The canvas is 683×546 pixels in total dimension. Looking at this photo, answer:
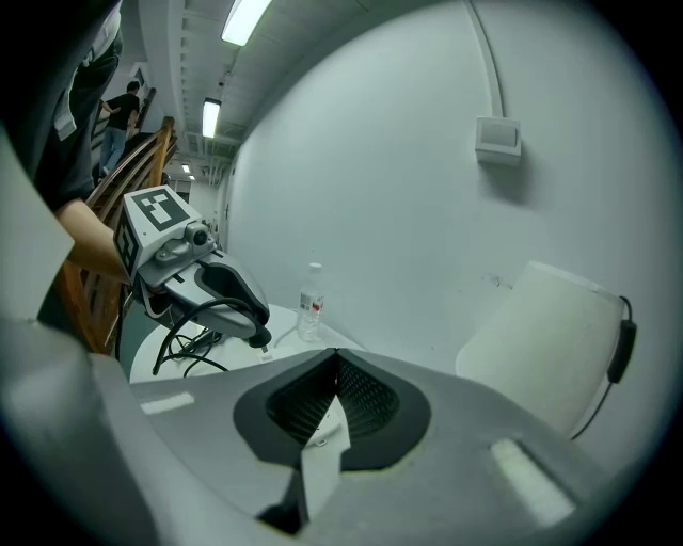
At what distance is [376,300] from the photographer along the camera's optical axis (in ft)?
1.428

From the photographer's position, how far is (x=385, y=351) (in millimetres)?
416

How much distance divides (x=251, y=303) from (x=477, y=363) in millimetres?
281

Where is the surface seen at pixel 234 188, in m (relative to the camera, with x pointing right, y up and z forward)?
(-1.778, 1.392, 2.229)

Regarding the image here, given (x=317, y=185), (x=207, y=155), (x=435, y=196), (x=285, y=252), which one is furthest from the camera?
(x=207, y=155)

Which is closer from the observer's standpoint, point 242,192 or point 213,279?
point 213,279

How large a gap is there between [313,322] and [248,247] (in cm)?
133.0

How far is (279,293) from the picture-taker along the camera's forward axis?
2.964 feet

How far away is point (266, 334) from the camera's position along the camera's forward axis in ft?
0.550

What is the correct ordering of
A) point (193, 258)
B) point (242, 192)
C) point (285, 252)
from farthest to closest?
point (242, 192)
point (285, 252)
point (193, 258)

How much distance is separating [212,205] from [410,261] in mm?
6084

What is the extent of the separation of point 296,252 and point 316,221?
0.654 feet

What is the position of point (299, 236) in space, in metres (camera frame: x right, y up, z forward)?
(-0.188, 0.160, 0.711)

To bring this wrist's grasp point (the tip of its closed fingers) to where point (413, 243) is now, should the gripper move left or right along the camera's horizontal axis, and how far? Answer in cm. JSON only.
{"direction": "right", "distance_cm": 17.7}

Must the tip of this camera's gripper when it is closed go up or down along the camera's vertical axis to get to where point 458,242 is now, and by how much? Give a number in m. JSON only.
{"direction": "up", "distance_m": 0.111}

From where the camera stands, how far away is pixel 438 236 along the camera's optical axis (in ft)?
1.024

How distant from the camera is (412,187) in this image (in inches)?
13.37

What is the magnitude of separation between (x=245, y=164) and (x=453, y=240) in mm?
2383

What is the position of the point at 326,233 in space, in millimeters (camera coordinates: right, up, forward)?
(-53, 139, 572)

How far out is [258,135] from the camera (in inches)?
52.37

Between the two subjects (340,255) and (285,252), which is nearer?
(340,255)

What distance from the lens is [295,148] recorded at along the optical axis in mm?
734

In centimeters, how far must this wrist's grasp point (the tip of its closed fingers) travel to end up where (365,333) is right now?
39.3

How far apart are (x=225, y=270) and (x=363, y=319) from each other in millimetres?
391

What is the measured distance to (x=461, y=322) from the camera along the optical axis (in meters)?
0.280

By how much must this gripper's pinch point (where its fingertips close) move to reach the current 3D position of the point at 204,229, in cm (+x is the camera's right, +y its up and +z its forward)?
(-15.2, 10.2, 4.6)

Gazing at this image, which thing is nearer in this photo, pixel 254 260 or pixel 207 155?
pixel 254 260
